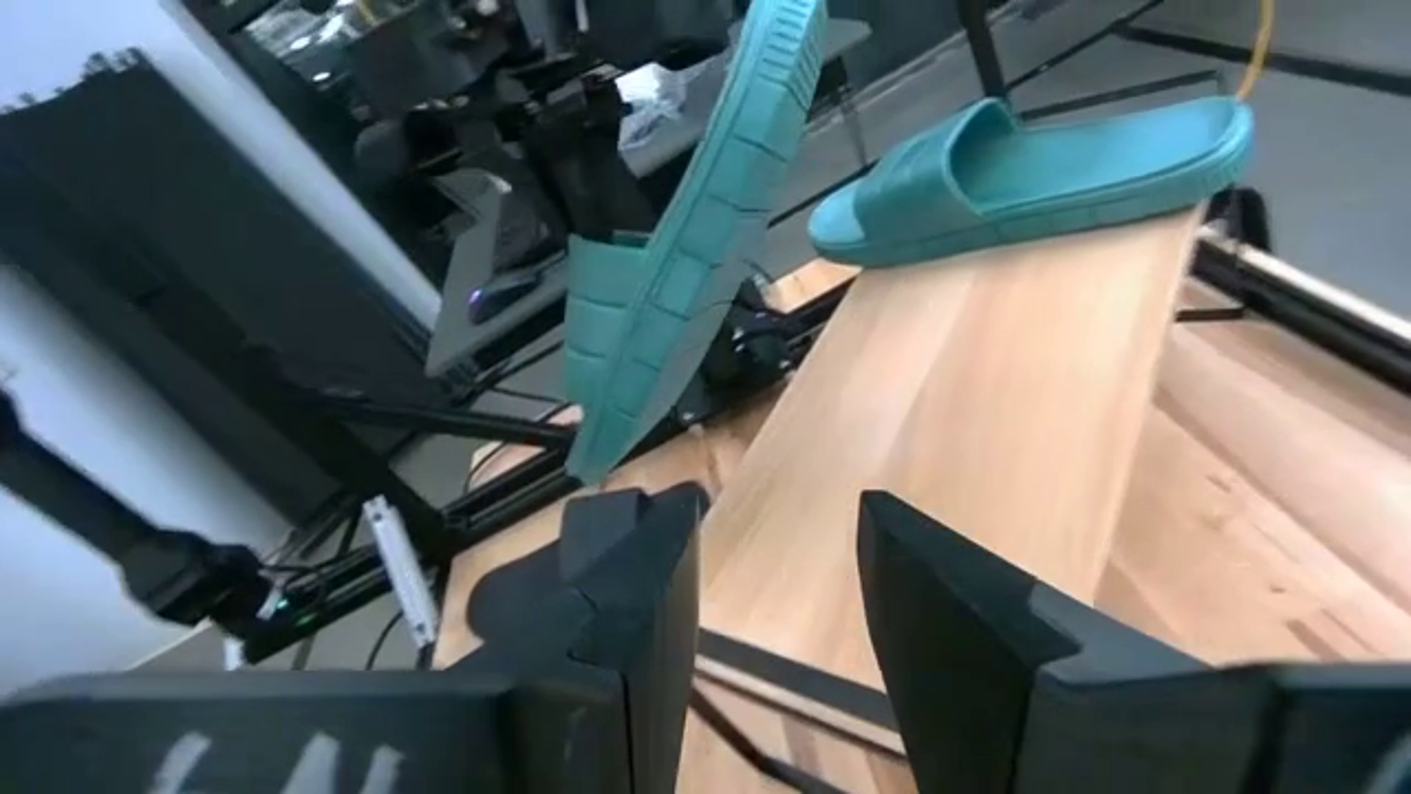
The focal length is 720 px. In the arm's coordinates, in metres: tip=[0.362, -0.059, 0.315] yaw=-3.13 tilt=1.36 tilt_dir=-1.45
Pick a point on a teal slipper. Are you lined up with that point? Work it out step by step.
Teal slipper: at (993, 184)
Where the gripper would land if it went straight down: below the picture
Error right in the picture ≈ 0.111 m
Error up in the picture ≈ 0.362 m
Picture right, in the arm's axes = (cos(yaw), sin(yaw)) = (cos(-3.13), sin(-3.13)) = (-1.000, -0.012)
Picture up, in the arm's axes = (-sin(yaw), cos(yaw)) = (0.012, -1.000)
Move = error right × picture right + error up × picture up = 0.111 × (-1.000, -0.012) + 0.362 × (0.012, -1.000) = (-0.107, -0.363) m
Goal = tip + move = (0.362, -0.059) + (-0.107, -0.363) = (0.255, -0.422) m
Length of the move = √((-0.107)² + (-0.363)²) = 0.378 m
Lined up (within 0.02 m)? 0.378 ≥ 0.02, so no
